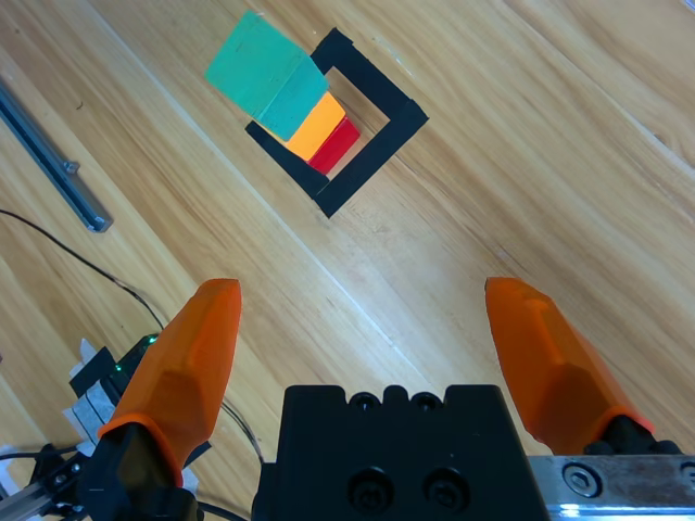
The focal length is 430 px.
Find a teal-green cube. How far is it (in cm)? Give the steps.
Pixel: (258, 70)
Opposite edges: (226, 42), (310, 110)
Size in pixels = sqrt((310 - 226)**2 + (110 - 42)**2) = 108 px
Actual size ~ 5.3 cm
Distance from the camera = focal length * actual size / size in pixels = 430 * 5.3 / 108 = 21.1 cm
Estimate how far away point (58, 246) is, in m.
0.390
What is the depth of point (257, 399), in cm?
34.3
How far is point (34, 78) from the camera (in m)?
0.391
